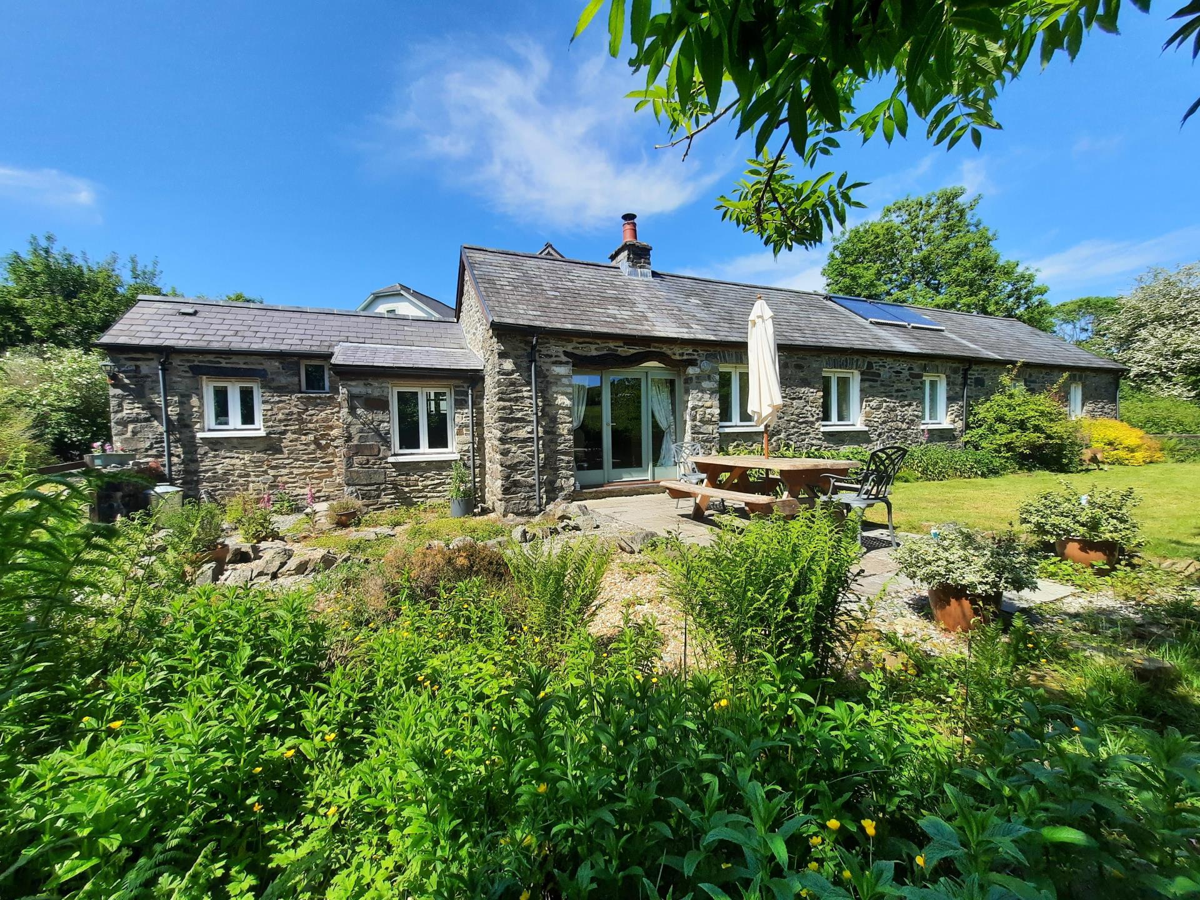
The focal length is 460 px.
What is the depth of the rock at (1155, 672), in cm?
258.0
